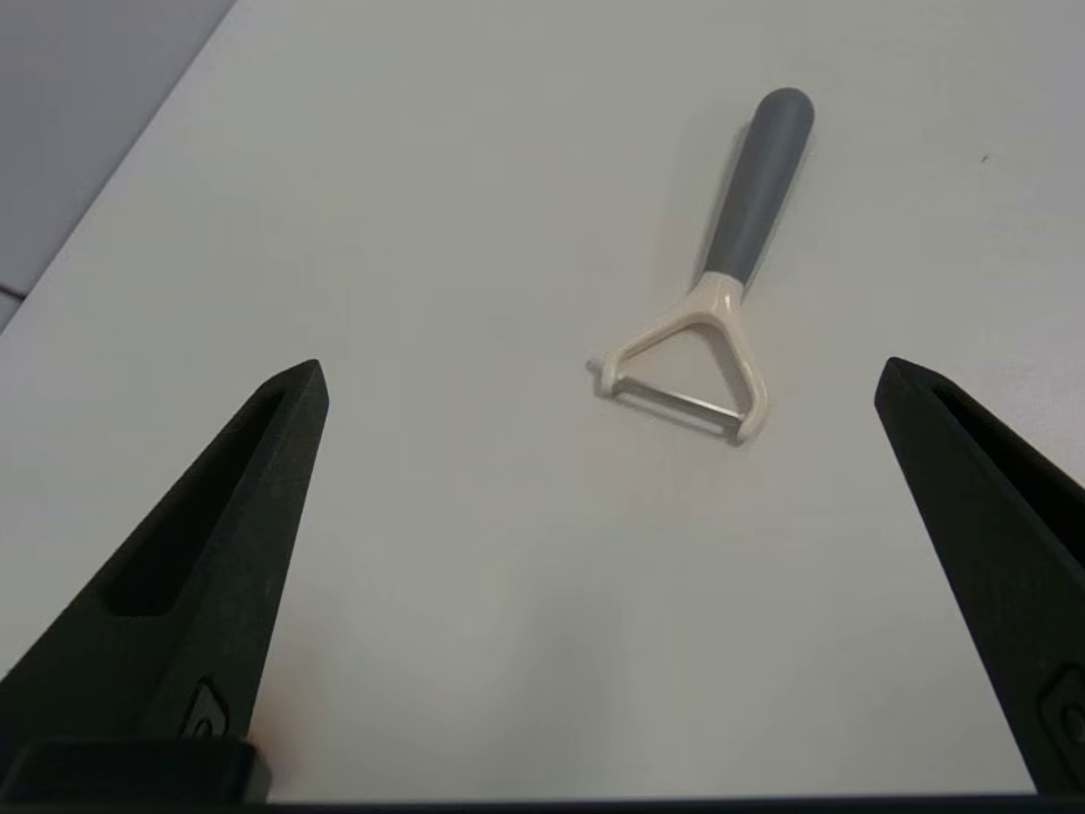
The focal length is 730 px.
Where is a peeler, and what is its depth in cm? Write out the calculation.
Position in the image: (709, 307)
Edges: (676, 407), (786, 89)
Size in pixels = sqrt((786 - 676)**2 + (407 - 89)**2) = 336 px
True size ~ 13.4 cm
Distance = focal length * true size / size in pixels = 730 * 13.4 / 336 = 29.1 cm
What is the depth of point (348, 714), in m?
0.295
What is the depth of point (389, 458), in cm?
31.7
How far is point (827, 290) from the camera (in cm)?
29.3
